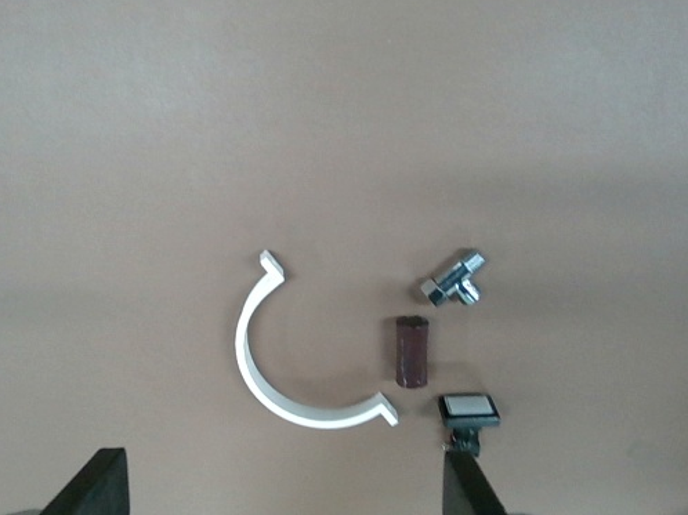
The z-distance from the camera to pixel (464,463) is 142 millimeters.
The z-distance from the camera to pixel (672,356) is 517 millimeters.
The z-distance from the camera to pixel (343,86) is 445 millimeters.
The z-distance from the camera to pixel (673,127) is 465 millimeters.
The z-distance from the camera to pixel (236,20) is 429 millimeters.
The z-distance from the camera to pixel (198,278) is 479 millimeters.
